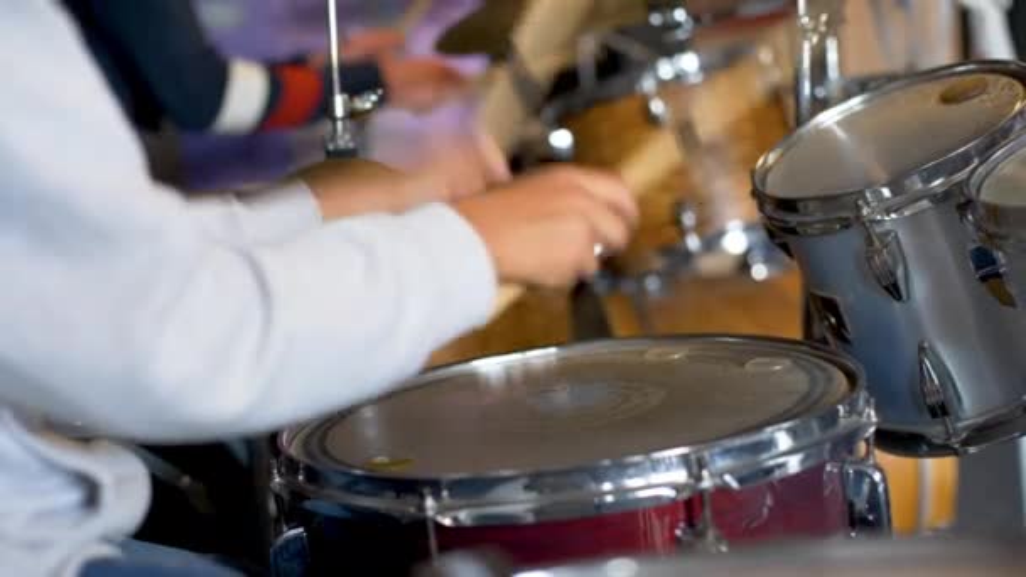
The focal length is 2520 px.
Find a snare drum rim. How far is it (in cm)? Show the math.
Location: (596, 476)
Endpoints: (277, 491), (874, 426)
Size in pixels = √((874 − 277)² + (491 − 426)²) = 601 px
Actual size ≈ 35.0 cm
Depth = focal length × actual size ÷ size in pixels = 2520 × 35.0 ÷ 601 = 146.8 cm
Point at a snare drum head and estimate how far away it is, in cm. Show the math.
Location: (574, 409)
Endpoints: (286, 449), (842, 373)
Size in pixels = √((842 − 286)² + (449 − 373)²) = 561 px
Actual size ≈ 36.0 cm
Depth = focal length × actual size ÷ size in pixels = 2520 × 36.0 ÷ 561 = 161.7 cm
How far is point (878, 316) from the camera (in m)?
1.818
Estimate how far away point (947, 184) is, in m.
1.749
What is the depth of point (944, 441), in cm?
183.0
